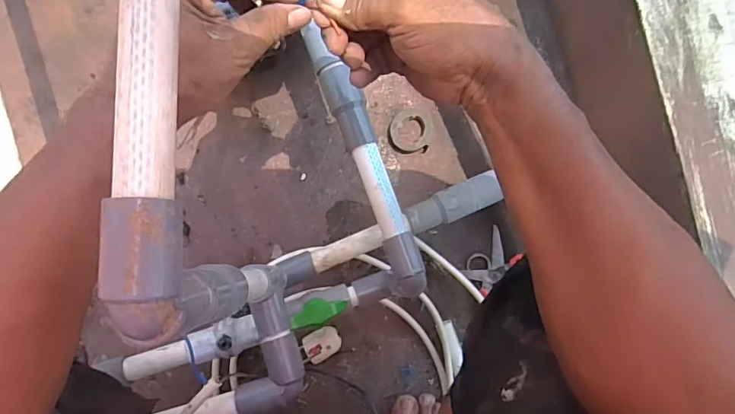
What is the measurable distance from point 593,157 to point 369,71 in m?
0.17

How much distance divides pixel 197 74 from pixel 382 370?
476mm

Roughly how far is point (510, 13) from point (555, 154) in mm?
462

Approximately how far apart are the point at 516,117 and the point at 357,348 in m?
0.43

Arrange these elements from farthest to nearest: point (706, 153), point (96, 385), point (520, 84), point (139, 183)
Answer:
point (706, 153) > point (96, 385) > point (520, 84) > point (139, 183)

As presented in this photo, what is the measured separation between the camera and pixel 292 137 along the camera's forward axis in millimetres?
658

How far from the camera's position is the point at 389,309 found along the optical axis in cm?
63.6

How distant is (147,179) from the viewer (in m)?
0.18

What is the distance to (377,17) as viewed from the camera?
0.30 metres

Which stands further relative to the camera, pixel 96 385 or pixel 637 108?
pixel 637 108

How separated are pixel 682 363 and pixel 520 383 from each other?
0.400ft

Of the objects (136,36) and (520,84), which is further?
(520,84)

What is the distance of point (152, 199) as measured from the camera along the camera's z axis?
0.596ft

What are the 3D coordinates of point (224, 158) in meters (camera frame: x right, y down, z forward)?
(-0.196, -0.066, 0.657)

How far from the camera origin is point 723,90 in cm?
49.0

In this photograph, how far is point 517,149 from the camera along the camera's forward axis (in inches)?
12.03

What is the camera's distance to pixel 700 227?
48.4cm

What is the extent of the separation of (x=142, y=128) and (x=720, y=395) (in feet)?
0.96

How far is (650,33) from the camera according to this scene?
49.2cm

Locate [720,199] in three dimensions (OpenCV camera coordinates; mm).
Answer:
(358, -8, 483)

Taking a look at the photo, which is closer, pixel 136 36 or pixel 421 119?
pixel 136 36

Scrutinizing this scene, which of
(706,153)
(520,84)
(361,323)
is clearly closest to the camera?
(520,84)

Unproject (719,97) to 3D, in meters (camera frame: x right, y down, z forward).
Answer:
(0.361, -0.112, 0.489)
